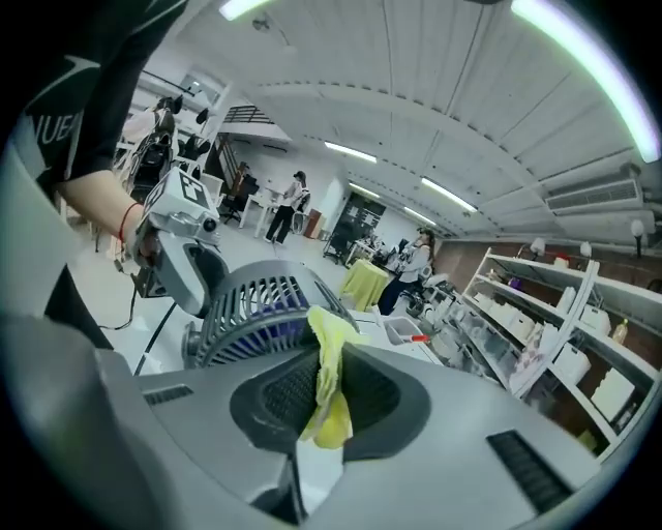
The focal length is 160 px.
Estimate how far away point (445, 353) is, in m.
1.628
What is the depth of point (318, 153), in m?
4.586
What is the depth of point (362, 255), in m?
4.448
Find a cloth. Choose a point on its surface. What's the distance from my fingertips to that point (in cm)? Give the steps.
Where the fingertips would meet: pixel (324, 339), depth ~ 10.7 cm
Cloth: pixel (364, 282), depth ~ 204.7 cm
Ahead = object depth - fingertip depth = 204.7 - 10.7 = 194.0 cm
Right of the fingertips ~ 41.0 cm
Down from the fingertips ~ 15.3 cm
Distance = sqrt(ahead**2 + right**2 + down**2) = sqrt(194.0**2 + 41.0**2 + 15.3**2) = 198.9 cm
